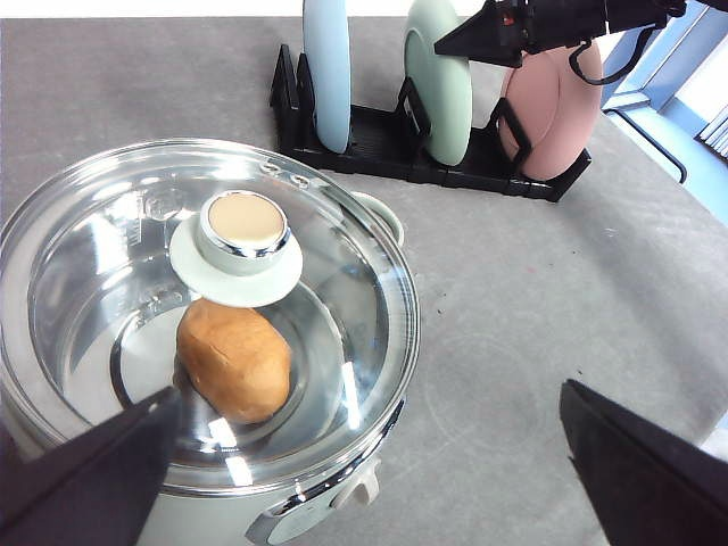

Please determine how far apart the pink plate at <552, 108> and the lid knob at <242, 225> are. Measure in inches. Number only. 19.4
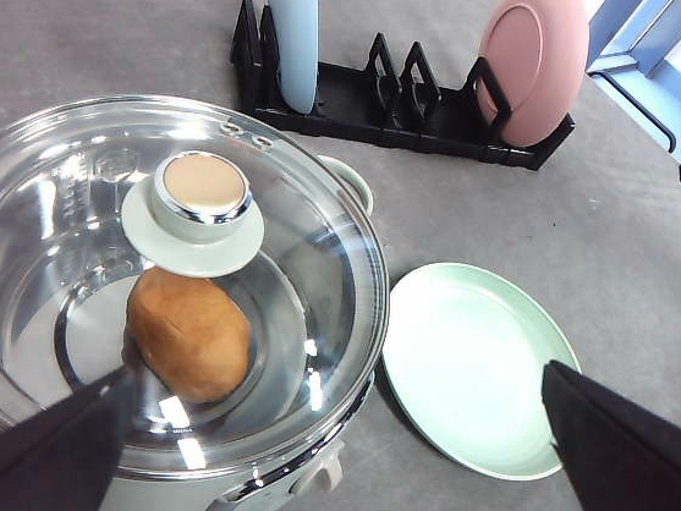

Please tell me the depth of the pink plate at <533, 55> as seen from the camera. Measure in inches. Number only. 24.6
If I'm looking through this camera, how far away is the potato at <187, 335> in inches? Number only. 12.8
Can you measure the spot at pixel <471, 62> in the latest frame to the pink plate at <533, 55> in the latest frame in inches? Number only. 10.0
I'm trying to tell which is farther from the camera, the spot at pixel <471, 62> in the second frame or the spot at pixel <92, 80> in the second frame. spot at pixel <471, 62> in the second frame
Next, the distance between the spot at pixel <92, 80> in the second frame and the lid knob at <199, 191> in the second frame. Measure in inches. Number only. 14.8
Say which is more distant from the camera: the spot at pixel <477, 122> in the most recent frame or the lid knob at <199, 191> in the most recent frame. spot at pixel <477, 122> in the most recent frame
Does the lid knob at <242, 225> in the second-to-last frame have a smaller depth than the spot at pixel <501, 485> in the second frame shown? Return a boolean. True
